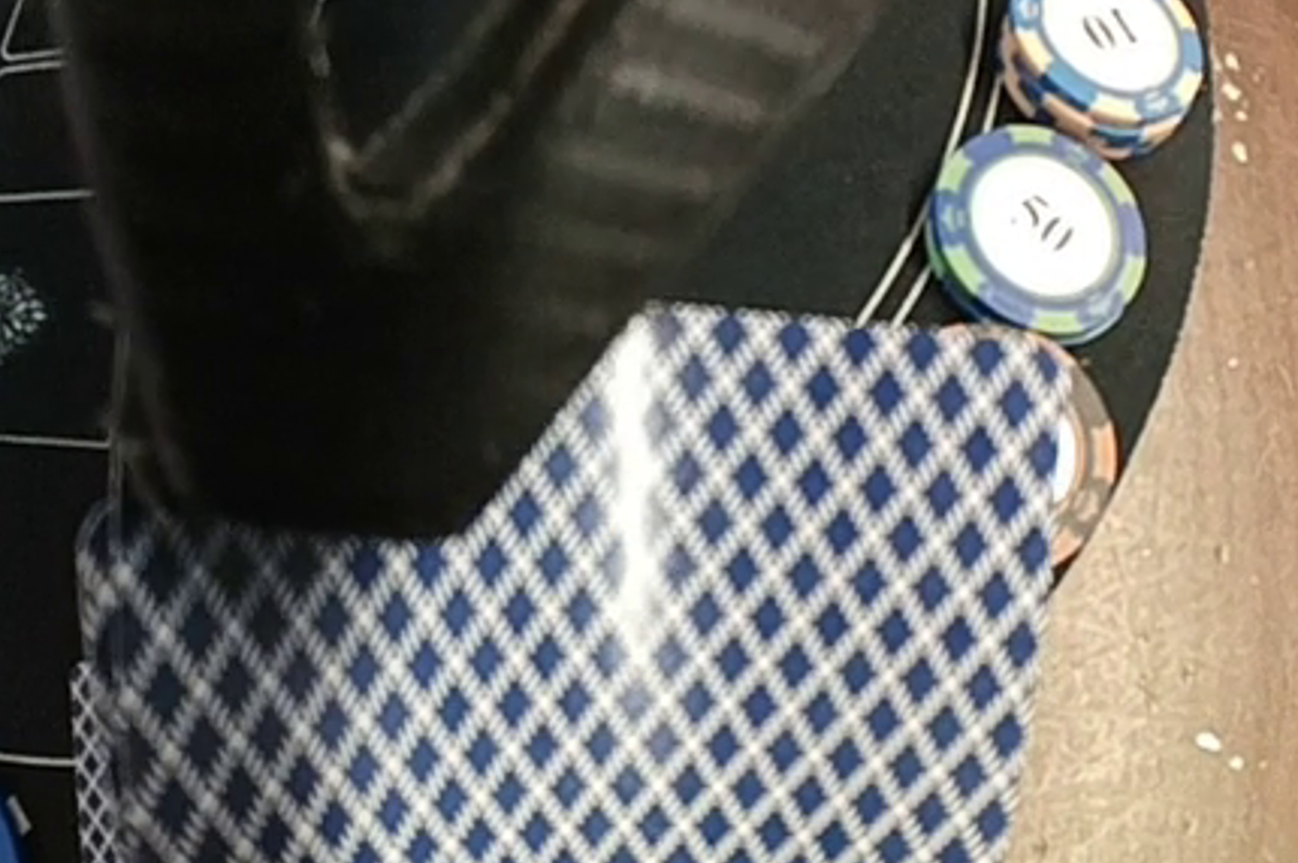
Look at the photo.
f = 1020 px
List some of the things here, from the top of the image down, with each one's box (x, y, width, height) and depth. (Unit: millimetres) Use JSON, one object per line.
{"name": "poker chip", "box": [927, 124, 220, 220], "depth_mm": 162}
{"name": "poker chip", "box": [1053, 347, 67, 220], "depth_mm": 145}

